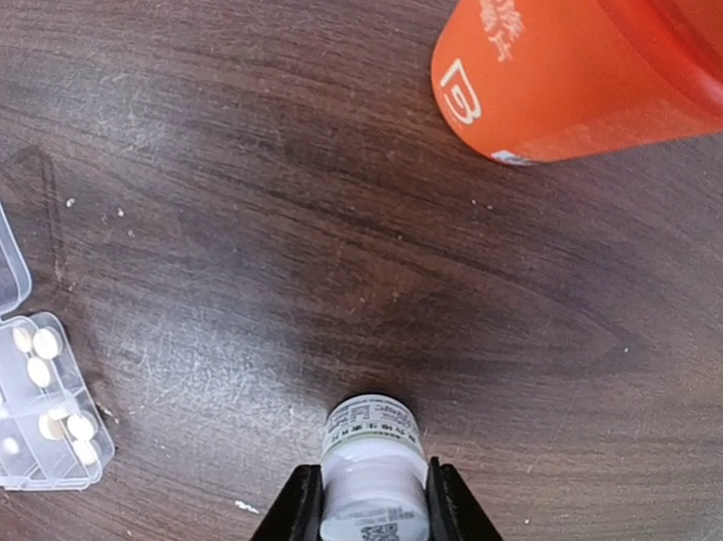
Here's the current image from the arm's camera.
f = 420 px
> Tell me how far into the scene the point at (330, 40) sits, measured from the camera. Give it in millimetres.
112 mm
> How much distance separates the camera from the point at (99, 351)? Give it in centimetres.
12.5 cm
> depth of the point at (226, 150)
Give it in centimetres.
11.6 cm
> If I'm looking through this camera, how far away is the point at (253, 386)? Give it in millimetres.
127 mm
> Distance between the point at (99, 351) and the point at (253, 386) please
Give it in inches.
2.3 in
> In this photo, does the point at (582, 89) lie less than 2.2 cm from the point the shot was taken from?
nope
